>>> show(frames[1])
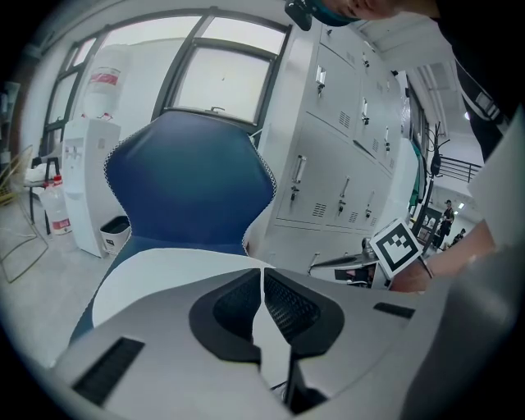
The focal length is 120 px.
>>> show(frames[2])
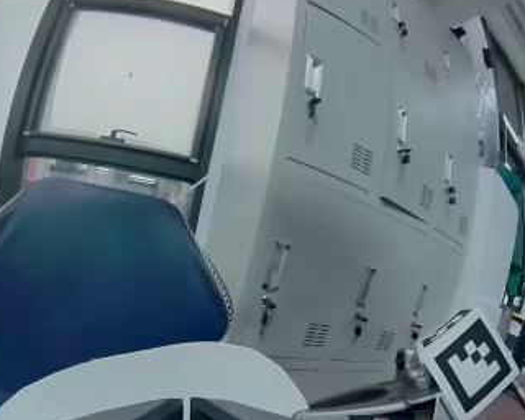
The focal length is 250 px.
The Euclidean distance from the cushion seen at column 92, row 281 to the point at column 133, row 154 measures 93.9 centimeters.
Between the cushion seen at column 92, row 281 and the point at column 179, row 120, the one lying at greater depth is the point at column 179, row 120.
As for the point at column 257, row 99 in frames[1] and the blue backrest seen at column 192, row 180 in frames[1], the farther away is the point at column 257, row 99 in frames[1].
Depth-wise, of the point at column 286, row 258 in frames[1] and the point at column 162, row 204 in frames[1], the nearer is the point at column 162, row 204 in frames[1].
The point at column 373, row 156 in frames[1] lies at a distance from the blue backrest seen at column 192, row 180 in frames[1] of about 92.1 centimeters.
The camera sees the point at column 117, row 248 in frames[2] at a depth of 35.3 centimeters.
